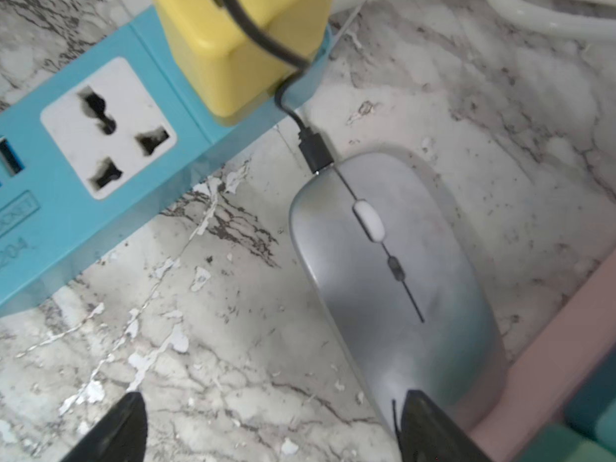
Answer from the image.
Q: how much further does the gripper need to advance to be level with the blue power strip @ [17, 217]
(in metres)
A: 0.035
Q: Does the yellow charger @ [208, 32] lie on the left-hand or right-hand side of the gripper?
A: left
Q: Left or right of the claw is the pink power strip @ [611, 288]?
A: right
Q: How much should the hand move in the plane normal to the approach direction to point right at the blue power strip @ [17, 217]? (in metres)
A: left 0.082; up 0.041
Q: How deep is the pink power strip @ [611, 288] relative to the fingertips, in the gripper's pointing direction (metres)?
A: 0.050
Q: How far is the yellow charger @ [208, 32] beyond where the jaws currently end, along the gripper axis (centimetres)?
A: 1.4
